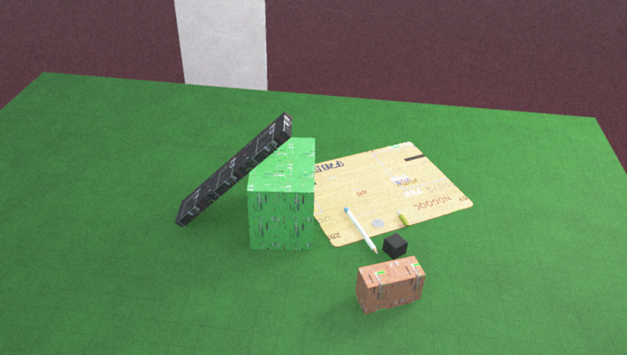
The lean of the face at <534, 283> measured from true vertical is 90°.
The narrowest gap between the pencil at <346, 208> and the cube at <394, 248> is 0.01 m.
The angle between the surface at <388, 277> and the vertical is 90°.
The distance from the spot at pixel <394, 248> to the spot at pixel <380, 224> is 0.07 m.
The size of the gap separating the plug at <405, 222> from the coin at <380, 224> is 0.03 m.
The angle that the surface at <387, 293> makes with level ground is 90°.
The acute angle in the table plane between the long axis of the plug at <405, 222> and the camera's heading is 21°.
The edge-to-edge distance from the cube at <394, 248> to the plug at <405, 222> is 0.04 m.
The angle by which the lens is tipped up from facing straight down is 52°.
